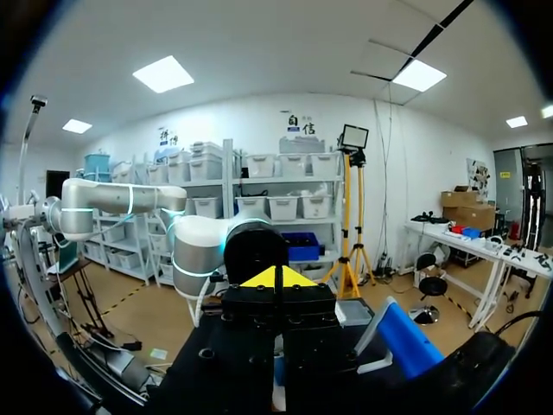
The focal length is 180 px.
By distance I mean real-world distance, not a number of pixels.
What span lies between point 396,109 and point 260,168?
2414mm

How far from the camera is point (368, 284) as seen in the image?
2.037 meters

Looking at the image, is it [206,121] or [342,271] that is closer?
[342,271]

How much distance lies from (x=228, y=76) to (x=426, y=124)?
322.0cm

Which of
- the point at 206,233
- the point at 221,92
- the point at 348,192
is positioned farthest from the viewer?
the point at 221,92

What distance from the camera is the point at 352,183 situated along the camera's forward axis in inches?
88.52

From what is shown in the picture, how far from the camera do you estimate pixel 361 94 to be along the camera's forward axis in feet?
7.033

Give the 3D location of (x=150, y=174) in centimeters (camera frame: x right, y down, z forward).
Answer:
(-161.1, -34.0, 183.8)

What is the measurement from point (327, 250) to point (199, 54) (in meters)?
2.551

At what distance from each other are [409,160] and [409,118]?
0.762 meters

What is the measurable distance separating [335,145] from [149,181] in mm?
2453

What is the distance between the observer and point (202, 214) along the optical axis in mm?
1876

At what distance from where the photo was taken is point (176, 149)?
230.2 centimetres

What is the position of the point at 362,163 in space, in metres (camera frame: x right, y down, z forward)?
(0.877, -0.403, 1.781)

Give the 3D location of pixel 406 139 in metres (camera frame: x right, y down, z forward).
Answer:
(1.991, -0.976, 2.253)

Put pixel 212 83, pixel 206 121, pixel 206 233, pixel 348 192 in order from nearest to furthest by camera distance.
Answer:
1. pixel 206 233
2. pixel 348 192
3. pixel 212 83
4. pixel 206 121

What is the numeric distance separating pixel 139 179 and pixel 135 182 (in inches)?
3.77

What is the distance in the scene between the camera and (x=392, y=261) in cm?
233.3

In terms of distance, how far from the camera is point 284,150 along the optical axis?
7.521 ft

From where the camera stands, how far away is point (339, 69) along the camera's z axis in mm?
1618

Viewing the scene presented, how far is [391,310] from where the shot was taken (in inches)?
10.10

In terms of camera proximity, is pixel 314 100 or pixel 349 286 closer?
pixel 349 286

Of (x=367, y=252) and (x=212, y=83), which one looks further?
(x=367, y=252)
